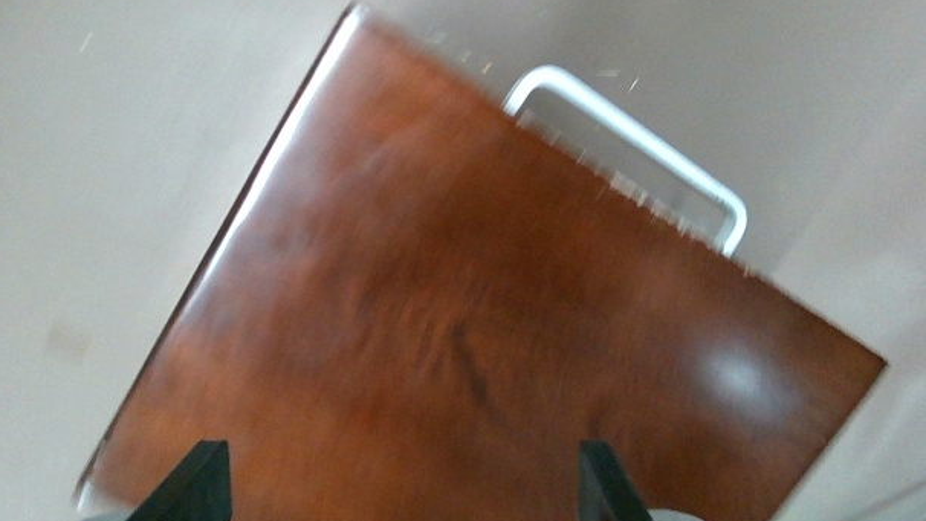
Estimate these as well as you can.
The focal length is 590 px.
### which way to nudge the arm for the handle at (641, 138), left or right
Should be right.

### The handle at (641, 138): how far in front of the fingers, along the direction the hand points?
The handle at (641, 138) is 33.7 cm ahead.

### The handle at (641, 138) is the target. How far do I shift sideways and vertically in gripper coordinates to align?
You'd move 17.5 cm to the right and 11.2 cm up.

